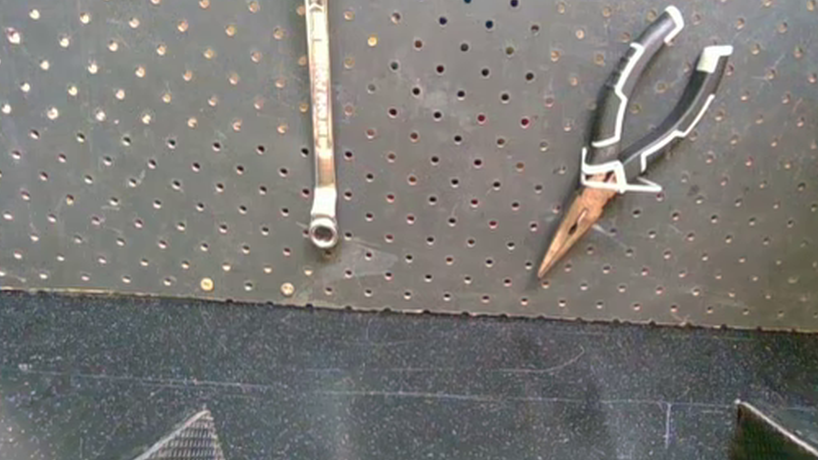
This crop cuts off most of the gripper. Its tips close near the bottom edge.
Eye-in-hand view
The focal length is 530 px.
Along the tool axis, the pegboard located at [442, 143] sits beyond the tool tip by 24.1cm.
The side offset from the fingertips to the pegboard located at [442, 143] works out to 2.7cm left.
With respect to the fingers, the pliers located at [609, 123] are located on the right.
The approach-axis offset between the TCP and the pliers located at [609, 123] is 24.2cm.
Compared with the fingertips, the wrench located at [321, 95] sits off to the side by 9.4cm left.
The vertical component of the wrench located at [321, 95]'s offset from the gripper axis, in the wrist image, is 1.4cm up.
